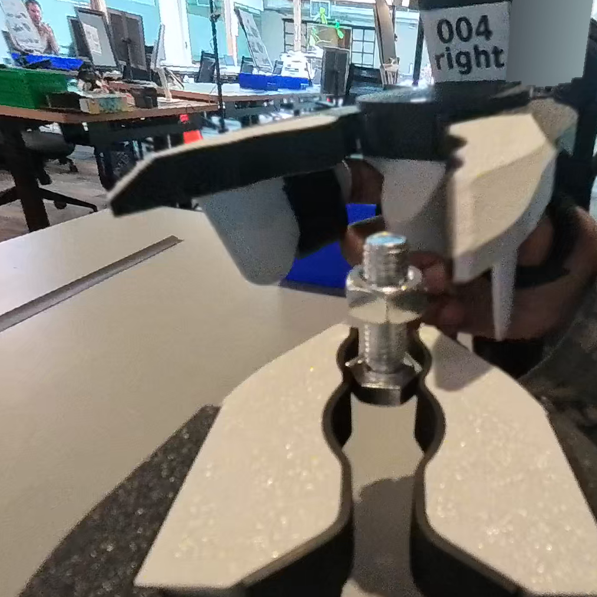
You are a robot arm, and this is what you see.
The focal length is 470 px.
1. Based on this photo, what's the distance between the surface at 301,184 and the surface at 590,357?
173 millimetres.
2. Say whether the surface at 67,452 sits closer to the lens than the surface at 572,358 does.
No.
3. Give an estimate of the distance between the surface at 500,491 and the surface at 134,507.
58 millimetres.
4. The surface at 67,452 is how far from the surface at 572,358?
306 millimetres.
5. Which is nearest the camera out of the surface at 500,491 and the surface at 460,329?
The surface at 500,491.
